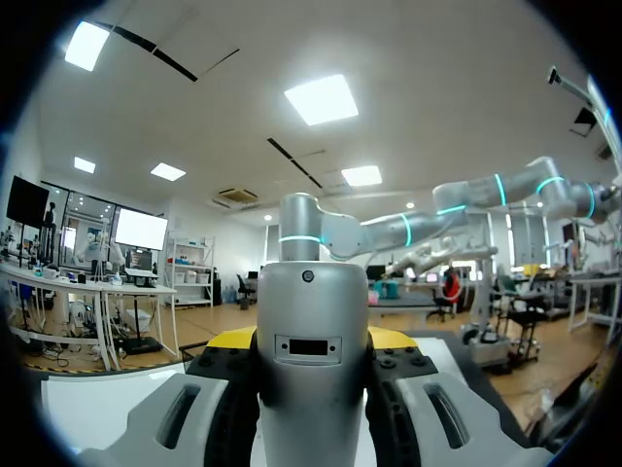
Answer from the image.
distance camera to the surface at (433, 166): 2.8 metres
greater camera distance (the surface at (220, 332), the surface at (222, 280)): the surface at (222, 280)
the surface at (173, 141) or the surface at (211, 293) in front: the surface at (173, 141)
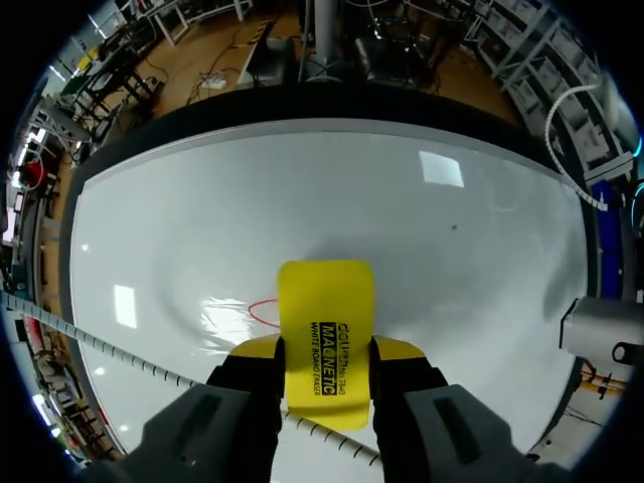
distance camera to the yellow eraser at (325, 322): 0.1 metres
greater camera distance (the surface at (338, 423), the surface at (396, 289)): the surface at (396, 289)
